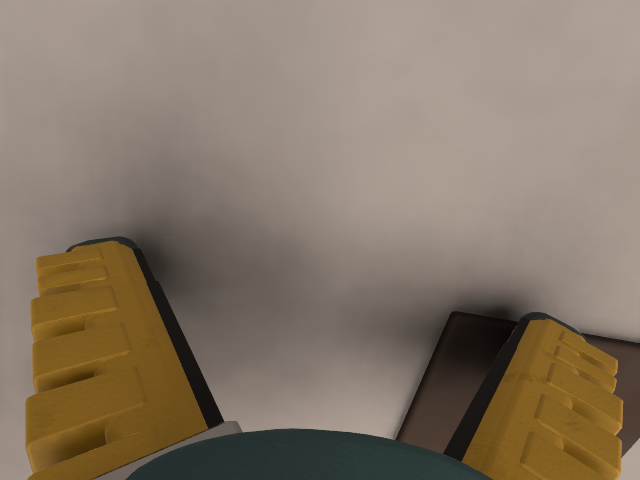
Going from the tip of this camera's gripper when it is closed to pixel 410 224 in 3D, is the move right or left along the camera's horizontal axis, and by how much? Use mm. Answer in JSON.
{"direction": "right", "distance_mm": 25}

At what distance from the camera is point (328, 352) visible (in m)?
0.134

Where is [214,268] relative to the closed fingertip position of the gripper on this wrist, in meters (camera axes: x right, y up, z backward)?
(-0.037, 0.014, -0.004)

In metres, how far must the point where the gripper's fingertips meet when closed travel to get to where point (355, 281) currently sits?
0.014

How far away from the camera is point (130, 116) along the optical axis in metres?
0.099

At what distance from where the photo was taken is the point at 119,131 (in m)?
0.100

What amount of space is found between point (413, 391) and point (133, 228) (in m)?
0.116

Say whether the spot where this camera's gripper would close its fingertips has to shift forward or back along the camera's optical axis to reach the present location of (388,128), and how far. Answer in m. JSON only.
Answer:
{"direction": "back", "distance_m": 0.018}

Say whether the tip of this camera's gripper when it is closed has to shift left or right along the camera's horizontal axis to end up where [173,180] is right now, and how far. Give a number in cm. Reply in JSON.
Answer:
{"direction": "left", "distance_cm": 4.5}

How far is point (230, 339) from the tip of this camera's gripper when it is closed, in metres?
0.041

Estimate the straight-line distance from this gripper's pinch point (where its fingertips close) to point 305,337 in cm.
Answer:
2.0

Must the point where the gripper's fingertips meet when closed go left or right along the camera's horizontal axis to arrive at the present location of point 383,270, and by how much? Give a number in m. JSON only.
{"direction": "right", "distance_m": 0.018}

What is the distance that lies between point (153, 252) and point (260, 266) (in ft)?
0.113

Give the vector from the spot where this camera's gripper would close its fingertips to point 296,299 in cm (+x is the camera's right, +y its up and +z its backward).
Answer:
(-1.0, 0.4, -0.8)

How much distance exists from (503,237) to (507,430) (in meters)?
0.059

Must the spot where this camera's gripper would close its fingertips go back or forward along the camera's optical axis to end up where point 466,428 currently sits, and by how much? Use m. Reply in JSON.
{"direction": "back", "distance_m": 0.046}

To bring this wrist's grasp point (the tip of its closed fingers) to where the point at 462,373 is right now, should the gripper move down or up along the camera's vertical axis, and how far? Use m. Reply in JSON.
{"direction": "down", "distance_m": 0.023}

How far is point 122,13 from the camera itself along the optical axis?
0.088 meters

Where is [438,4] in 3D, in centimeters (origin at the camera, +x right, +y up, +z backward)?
(2.7, 5.4, -8.5)

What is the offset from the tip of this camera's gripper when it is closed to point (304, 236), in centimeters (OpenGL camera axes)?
(-0.7, 2.5, 0.3)
